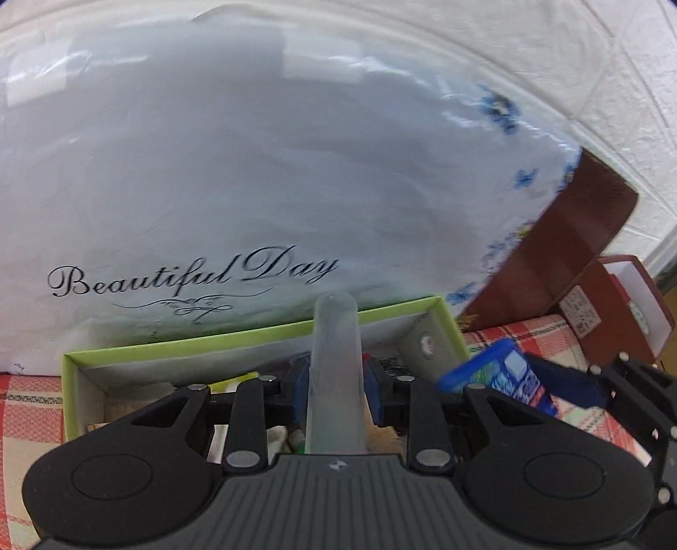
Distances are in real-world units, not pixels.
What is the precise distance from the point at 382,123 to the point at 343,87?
0.02 meters

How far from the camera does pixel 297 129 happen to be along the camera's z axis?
0.11 m

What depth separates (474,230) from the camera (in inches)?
7.79

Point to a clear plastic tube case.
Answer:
(336, 375)

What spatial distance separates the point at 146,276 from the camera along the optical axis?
0.15 m

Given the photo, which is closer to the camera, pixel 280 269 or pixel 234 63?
pixel 234 63

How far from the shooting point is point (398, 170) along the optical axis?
14.3 cm

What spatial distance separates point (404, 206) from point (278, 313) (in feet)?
0.35

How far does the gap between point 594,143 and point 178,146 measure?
285mm

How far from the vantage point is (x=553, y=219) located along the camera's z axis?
0.22 meters

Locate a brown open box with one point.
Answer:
(619, 305)

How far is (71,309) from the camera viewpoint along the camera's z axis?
144 millimetres

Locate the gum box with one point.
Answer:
(498,381)

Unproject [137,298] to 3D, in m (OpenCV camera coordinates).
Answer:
(-0.115, 0.012, 0.157)

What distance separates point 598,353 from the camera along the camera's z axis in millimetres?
357

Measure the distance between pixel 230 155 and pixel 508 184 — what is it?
6.13 inches

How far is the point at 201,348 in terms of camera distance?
184 mm

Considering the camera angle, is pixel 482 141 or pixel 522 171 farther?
pixel 522 171

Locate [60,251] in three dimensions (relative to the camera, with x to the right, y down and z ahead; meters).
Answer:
(-0.135, -0.013, 0.113)

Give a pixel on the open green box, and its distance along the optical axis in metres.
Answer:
(254,338), 0.195 metres

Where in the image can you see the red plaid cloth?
[20, 405]
